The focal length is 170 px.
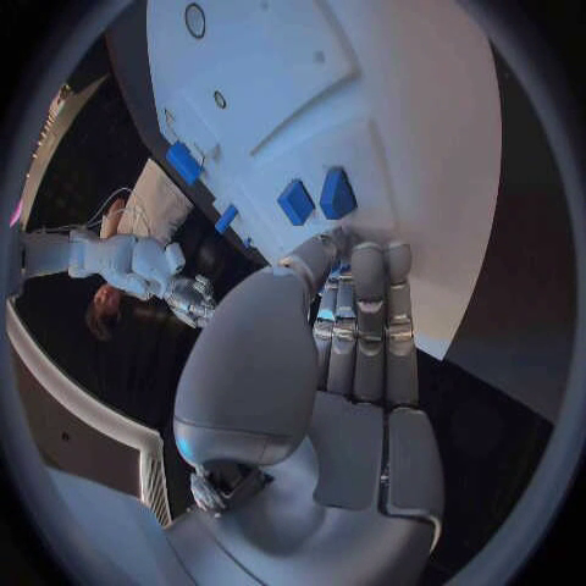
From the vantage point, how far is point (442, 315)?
10.3 centimetres

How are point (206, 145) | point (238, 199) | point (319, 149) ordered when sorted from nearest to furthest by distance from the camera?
1. point (319, 149)
2. point (206, 145)
3. point (238, 199)

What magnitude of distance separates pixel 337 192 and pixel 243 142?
0.089 m

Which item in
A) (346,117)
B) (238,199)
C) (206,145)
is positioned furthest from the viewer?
(238,199)

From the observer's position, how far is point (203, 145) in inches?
4.93

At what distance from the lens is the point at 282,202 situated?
0.103 m

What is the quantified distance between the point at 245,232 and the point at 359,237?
24.2cm

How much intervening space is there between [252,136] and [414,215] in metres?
0.113

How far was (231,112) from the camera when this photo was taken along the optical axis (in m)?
0.090

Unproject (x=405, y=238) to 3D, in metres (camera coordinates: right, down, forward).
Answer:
(0.066, -0.026, 0.083)

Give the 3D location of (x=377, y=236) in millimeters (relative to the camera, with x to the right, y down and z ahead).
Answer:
(55, -29, 98)

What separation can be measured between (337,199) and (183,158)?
238 millimetres

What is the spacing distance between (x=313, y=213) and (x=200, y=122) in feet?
0.456

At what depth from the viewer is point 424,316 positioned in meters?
0.124

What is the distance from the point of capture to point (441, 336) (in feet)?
0.400

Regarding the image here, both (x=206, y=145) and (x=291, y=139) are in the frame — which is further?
(x=206, y=145)

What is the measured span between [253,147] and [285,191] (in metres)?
0.042

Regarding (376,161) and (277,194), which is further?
(277,194)

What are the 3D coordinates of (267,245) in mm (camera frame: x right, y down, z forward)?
(-47, -66, 287)

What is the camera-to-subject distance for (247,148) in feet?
0.364

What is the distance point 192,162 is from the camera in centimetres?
18.7

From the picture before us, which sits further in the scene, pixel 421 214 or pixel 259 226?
pixel 259 226

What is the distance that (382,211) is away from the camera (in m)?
0.080
